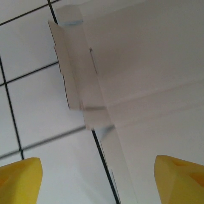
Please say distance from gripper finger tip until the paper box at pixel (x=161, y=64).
roughly 17.5 cm
